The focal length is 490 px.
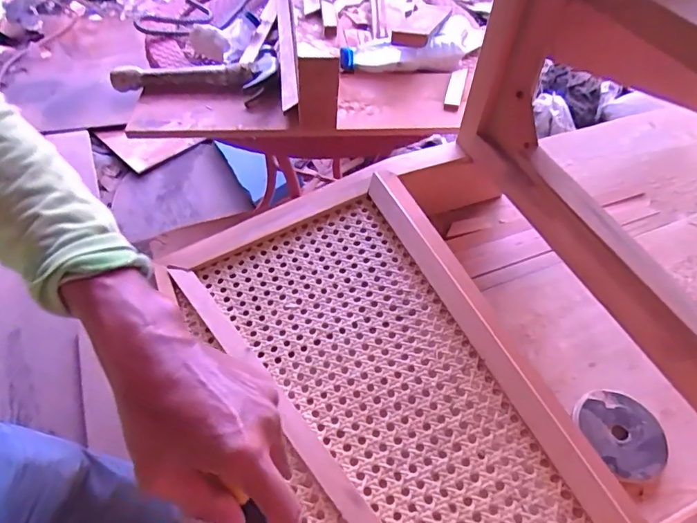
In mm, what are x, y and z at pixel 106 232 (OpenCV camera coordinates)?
(-162, -19, 330)

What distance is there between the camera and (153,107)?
649 mm

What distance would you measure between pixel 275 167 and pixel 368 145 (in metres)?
0.510

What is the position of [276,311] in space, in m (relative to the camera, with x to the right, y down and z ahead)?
(-0.077, 0.053, 0.522)

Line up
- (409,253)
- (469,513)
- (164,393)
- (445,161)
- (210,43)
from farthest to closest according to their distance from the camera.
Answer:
(210,43) > (445,161) > (409,253) > (469,513) > (164,393)

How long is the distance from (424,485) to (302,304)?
0.698 ft

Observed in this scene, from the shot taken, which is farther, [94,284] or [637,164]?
[637,164]

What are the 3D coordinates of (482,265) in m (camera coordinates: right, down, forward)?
(0.172, 0.006, 0.632)

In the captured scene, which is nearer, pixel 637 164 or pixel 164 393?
pixel 164 393

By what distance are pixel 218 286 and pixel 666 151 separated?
30.09 inches

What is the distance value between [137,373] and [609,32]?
53.2 cm

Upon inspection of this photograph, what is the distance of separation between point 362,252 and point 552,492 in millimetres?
290

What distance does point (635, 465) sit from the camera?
47.0 centimetres

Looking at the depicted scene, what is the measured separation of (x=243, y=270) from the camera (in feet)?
1.824

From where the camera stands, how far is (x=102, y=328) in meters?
0.299

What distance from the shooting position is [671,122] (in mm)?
884

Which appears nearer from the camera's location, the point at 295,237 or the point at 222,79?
the point at 295,237

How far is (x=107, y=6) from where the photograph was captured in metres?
2.264

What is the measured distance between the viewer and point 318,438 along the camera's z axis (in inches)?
17.40

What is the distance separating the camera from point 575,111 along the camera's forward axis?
80.09 inches

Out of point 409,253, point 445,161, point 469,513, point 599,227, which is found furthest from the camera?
point 445,161

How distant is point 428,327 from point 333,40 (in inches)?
14.20

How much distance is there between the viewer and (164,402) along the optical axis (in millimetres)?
294
